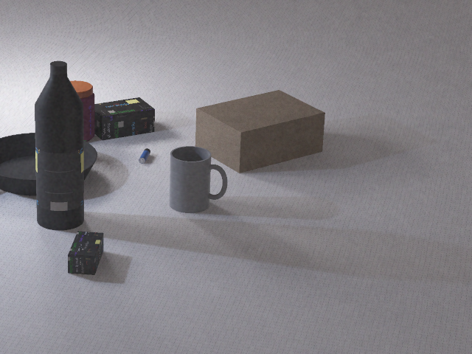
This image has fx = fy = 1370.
How far off is the bottle at (59, 153) from whoever took this picture?
A. 444 cm
B. 247 cm
C. 797 cm
D. 137 cm
B. 247 cm
How much distance separates the camera from the box at (85, 253)?
A. 417 cm
B. 237 cm
C. 732 cm
B. 237 cm
How far from the camera would you say the spot at pixel (223, 136) is?
A. 402 cm
B. 282 cm
B. 282 cm
Compared with the spot at pixel (411, 19), is the spot at pixel (136, 89) farther from the camera?
A. No
B. Yes
A. No
Is the spot at pixel (3, 302) located more distant from the camera compared to the spot at pixel (435, 217)?
A. Yes
B. No
B. No
At what distance from the camera does the spot at pixel (141, 161) appear?
A. 196 cm
B. 283 cm
B. 283 cm
